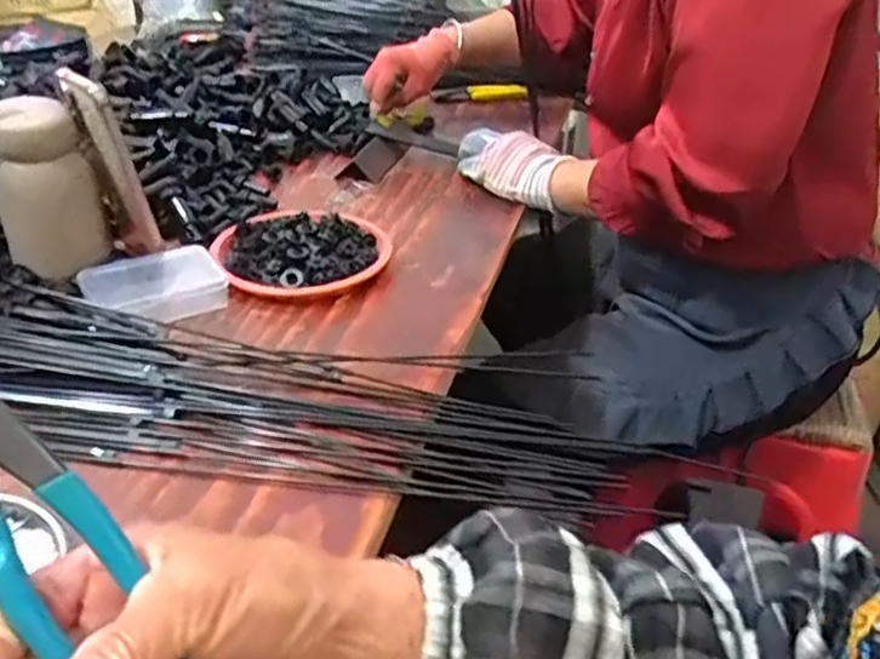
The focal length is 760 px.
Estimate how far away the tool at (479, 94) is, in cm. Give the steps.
Edges: (431, 93), (528, 93)
Real size parallel to the image plane ≈ 13.9 cm
Size in pixels = 528 - 431 = 97 px
Distance = focal length × real size / size in pixels = 760 × 13.9 / 97 = 108.9 cm
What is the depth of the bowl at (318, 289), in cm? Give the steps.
Edges: (208, 250), (393, 250)
Real size parallel to the image plane ≈ 16.8 cm
Size in pixels = 393 - 208 = 185 px
Distance = focal length × real size / size in pixels = 760 × 16.8 / 185 = 69.0 cm
